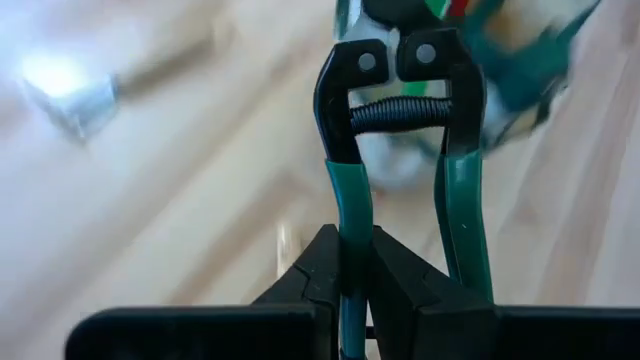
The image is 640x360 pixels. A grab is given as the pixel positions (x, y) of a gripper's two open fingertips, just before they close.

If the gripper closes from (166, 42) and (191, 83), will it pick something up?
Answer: Yes

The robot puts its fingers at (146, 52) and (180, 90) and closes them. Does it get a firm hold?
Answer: Yes

